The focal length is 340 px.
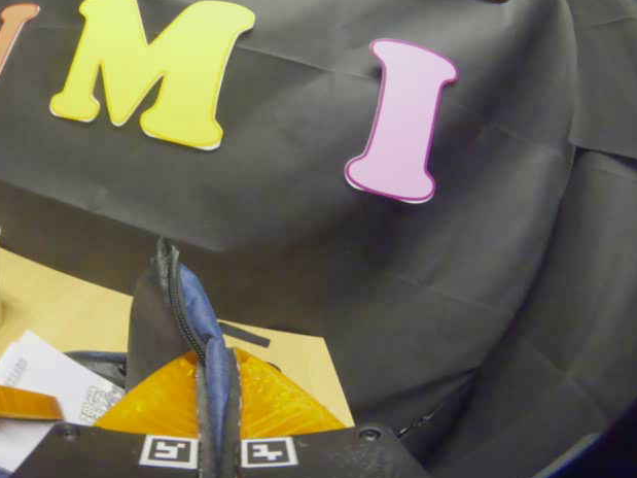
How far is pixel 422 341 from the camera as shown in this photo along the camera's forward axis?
0.672 meters

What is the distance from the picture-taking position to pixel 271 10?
1.498 ft

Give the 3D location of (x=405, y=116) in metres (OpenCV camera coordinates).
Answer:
(0.151, -0.211, 0.498)

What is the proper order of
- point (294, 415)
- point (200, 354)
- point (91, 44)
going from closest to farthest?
point (294, 415) < point (200, 354) < point (91, 44)

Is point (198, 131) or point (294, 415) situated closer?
point (294, 415)

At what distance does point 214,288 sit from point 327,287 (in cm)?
21.1

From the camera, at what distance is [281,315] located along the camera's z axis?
65.3cm

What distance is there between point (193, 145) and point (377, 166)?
11.81 inches

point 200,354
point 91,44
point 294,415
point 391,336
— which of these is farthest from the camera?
point 391,336

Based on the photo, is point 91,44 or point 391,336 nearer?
point 91,44

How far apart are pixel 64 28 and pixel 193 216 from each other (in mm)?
531

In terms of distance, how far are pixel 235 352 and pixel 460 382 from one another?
790 millimetres

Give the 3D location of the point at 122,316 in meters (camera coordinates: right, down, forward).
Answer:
(-0.353, 0.171, 0.539)

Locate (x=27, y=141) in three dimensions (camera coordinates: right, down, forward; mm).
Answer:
(-559, -226, 459)

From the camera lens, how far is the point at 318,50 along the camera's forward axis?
0.484 metres

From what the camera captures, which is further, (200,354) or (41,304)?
(41,304)

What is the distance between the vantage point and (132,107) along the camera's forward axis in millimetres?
481

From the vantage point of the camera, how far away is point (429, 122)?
499 millimetres

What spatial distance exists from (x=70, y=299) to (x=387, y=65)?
2.438 feet

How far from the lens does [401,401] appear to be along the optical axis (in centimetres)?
73.0

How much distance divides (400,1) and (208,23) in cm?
35.8

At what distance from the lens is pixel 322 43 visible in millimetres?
482

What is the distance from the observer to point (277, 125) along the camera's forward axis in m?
0.511
